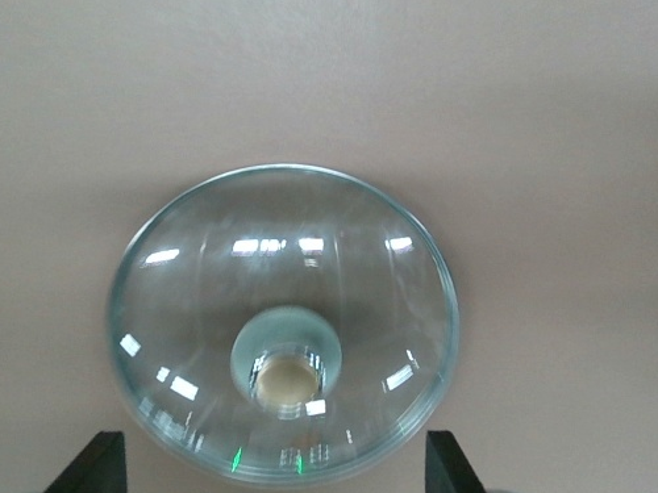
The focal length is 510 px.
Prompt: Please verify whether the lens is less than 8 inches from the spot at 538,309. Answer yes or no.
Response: no

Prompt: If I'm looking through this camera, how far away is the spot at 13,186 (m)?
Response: about 0.289 meters

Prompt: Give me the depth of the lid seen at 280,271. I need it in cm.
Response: about 31.8 centimeters

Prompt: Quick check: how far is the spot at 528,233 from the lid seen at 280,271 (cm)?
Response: about 15.9 centimeters

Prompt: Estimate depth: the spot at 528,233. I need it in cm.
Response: about 32.9 centimeters

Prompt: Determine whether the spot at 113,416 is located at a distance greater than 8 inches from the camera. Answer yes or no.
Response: yes

